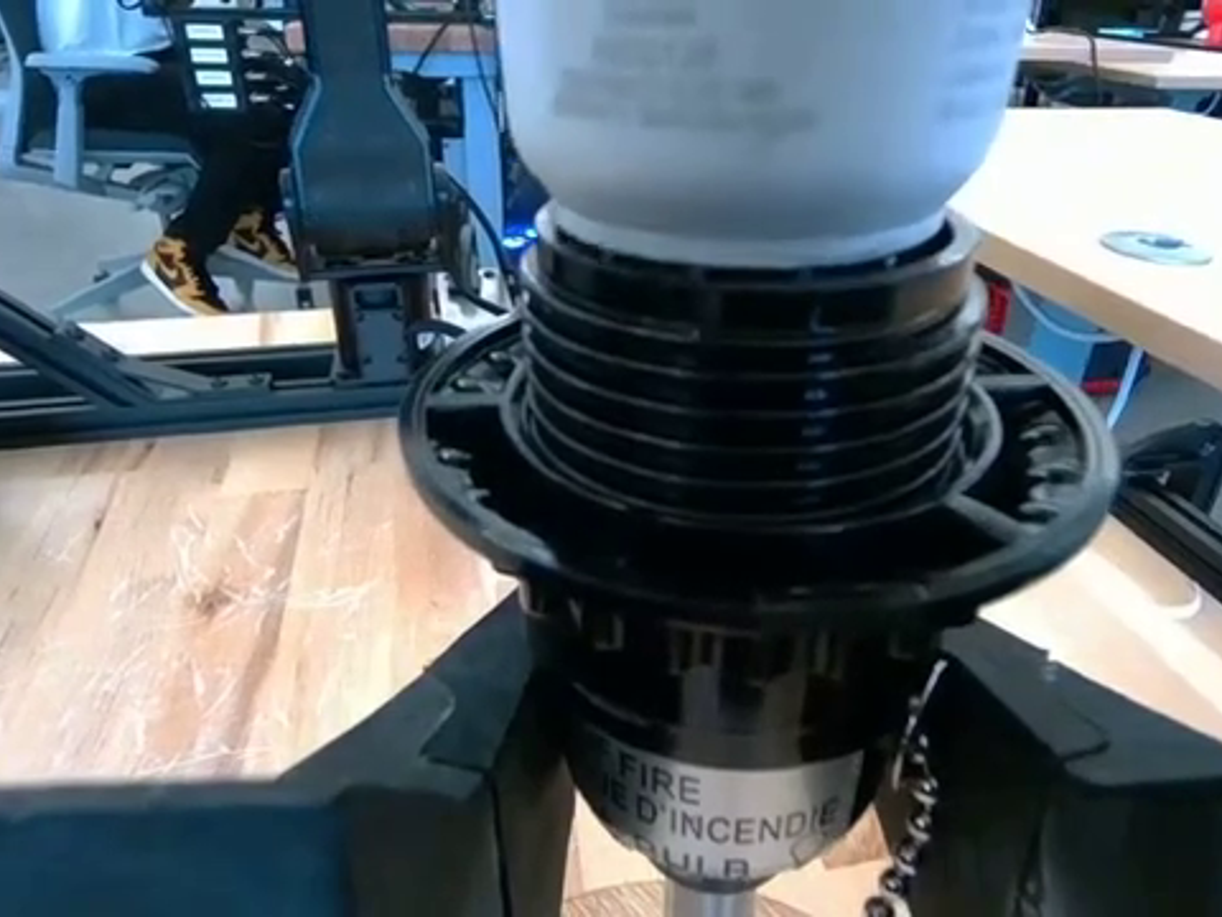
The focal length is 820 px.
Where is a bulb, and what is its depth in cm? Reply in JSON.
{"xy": [754, 131], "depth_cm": 5.7}
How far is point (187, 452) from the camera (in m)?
0.413
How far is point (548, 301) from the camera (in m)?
0.067
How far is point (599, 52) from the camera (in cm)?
5.8
